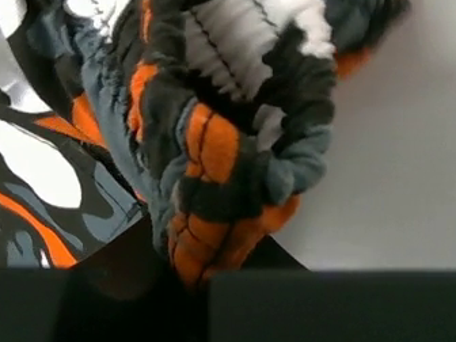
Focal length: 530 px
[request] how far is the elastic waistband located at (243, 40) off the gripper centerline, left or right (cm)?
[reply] That's 0.9cm to the right.
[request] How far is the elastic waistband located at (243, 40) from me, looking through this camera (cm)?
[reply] The elastic waistband located at (243, 40) sits about 9.1cm away.
